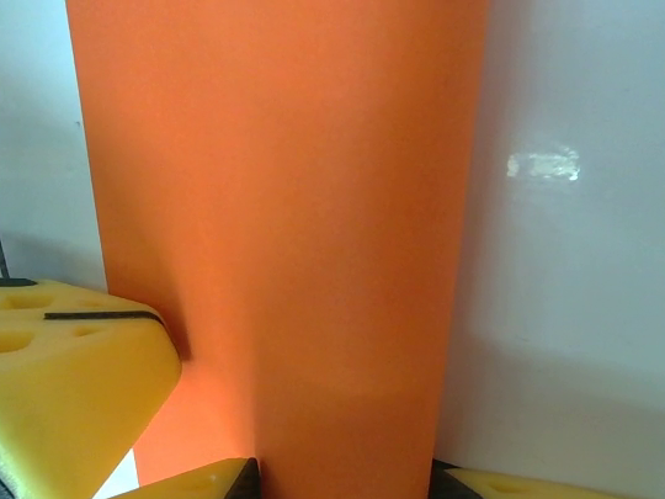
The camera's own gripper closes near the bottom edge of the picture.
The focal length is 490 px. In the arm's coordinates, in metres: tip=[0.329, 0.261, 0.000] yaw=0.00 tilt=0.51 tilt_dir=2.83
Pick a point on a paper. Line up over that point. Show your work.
Paper: pixel (286, 222)
Spot straight below the gripper: (356, 480)
Offset right in the picture ≈ -0.005 m
Offset up in the picture ≈ 0.051 m
Picture right, in the arm's axes = (cos(yaw), sin(yaw)) = (cos(0.00), sin(0.00)) = (1.000, 0.000)
Picture up, in the arm's axes = (-sin(yaw), cos(yaw)) = (0.000, 1.000)
Move = offset right · picture right + offset up · picture up = -0.005 · (1.000, 0.000) + 0.051 · (0.000, 1.000) = (-0.005, 0.051) m
New position = tip + move = (0.329, 0.261) + (-0.005, 0.051) = (0.324, 0.312) m
Distance to move = √((-0.005)² + 0.051²) = 0.051 m
Already lined up (within 0.02 m)? 0.051 ≥ 0.02, so no
